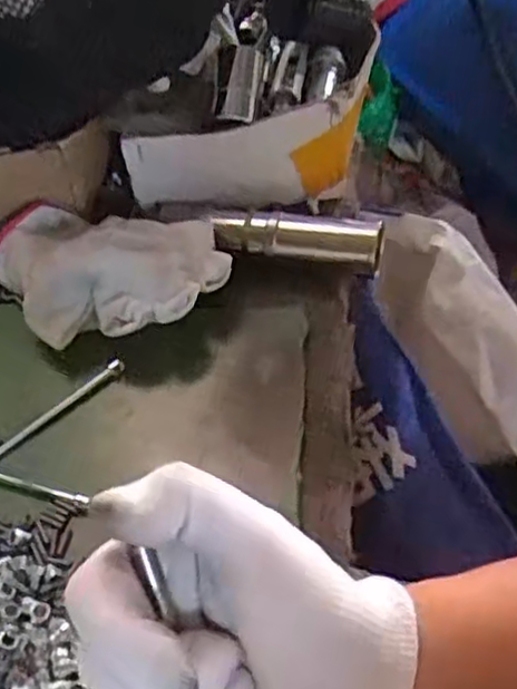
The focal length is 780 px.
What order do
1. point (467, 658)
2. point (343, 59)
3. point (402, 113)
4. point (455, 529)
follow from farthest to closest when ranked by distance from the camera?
point (402, 113)
point (455, 529)
point (343, 59)
point (467, 658)

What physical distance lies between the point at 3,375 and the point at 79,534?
104mm

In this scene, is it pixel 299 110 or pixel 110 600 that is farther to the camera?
pixel 299 110

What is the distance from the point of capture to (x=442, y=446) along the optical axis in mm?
596

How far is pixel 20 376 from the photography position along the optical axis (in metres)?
0.391

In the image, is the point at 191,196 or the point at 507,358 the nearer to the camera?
the point at 191,196

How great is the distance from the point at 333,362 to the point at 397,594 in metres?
0.143

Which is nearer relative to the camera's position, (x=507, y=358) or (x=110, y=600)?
(x=110, y=600)

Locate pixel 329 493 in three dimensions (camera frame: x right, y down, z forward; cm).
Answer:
(3.0, 6.4, 33.7)

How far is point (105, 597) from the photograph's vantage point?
8.81 inches

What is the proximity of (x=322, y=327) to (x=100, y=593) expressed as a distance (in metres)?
0.205

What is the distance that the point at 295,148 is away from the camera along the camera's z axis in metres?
0.436

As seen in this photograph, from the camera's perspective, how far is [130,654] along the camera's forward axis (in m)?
0.217

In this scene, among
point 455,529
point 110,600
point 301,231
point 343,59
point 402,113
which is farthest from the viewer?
point 402,113

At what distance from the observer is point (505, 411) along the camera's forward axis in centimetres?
59.9

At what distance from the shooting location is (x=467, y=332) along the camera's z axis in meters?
0.622

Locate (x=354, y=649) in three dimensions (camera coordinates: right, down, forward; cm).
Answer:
(2.9, 9.3, 23.7)

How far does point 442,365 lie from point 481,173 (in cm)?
33.7

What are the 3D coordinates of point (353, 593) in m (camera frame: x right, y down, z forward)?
(0.030, 0.080, 0.250)

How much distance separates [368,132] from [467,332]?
1.196 feet

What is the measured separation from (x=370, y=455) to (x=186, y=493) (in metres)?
0.392

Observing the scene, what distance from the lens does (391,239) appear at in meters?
0.659

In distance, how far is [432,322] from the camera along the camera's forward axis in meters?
0.636
